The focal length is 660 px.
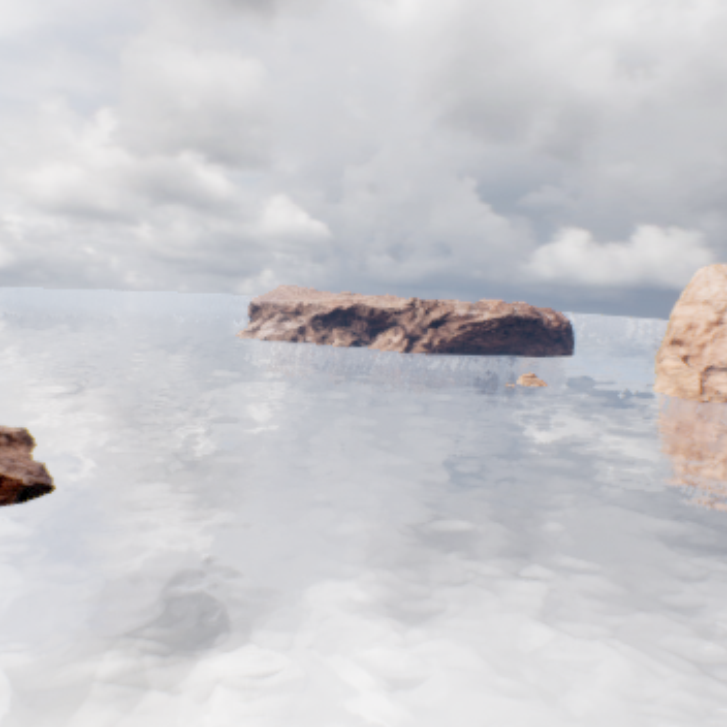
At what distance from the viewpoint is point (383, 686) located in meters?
37.9

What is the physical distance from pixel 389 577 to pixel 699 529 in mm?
33850

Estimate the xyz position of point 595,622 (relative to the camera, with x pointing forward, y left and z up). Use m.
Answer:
(47.43, -15.55, -17.81)

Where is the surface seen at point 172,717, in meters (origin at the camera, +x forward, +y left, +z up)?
(33.37, 10.01, -18.28)

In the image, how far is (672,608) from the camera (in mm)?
50583

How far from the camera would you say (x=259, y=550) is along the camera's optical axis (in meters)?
53.8

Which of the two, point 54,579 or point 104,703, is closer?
point 104,703

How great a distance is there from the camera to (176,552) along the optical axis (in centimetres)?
5201

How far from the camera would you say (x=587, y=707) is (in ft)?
125

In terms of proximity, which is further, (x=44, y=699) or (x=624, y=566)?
(x=624, y=566)

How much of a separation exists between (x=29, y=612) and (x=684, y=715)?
39.5 m

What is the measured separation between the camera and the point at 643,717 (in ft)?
124

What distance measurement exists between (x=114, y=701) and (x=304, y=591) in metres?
16.3

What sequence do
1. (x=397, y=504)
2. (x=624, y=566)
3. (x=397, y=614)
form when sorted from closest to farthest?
(x=397, y=614) < (x=624, y=566) < (x=397, y=504)

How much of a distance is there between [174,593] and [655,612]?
3420 cm

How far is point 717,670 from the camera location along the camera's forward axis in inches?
1699

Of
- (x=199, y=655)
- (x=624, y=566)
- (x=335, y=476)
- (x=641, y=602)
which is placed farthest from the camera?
(x=335, y=476)

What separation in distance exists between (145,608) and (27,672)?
29.1 feet

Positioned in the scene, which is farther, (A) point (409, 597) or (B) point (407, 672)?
(A) point (409, 597)

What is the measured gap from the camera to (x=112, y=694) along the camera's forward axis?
113 feet

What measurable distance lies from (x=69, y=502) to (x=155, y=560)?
15.4 m

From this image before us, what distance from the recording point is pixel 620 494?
75814 millimetres

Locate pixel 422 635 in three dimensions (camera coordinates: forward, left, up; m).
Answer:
(43.57, -3.51, -17.61)
